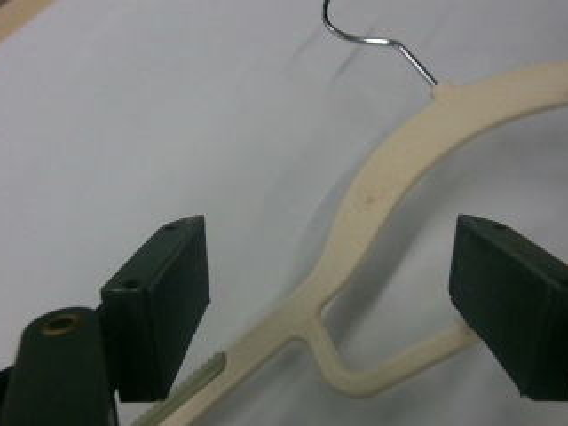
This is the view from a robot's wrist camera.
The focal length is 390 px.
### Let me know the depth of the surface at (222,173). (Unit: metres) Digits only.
0.173

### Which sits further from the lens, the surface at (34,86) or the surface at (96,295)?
surface at (34,86)

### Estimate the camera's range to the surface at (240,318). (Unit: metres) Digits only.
0.139

